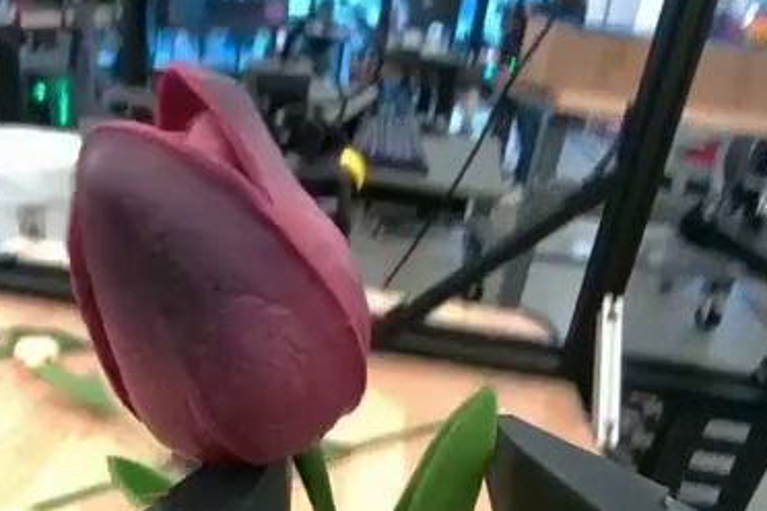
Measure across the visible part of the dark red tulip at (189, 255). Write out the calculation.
True span ≈ 4.9 cm
Opposite edges: (101, 123), (315, 442)
Span in the image = sqrt((315 - 101)^2 + (442 - 123)^2) = 384 px
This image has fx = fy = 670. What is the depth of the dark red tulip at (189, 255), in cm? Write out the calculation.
Distance = focal length * true span / span in the image = 670 * 4.9 / 384 = 8.5 cm
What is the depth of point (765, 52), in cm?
219.7
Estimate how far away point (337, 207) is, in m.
0.542
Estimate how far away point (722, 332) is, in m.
3.147
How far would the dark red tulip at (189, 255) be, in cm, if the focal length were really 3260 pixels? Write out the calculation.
Distance = focal length * true span / span in the image = 3260 * 4.9 / 384 = 41.6 cm
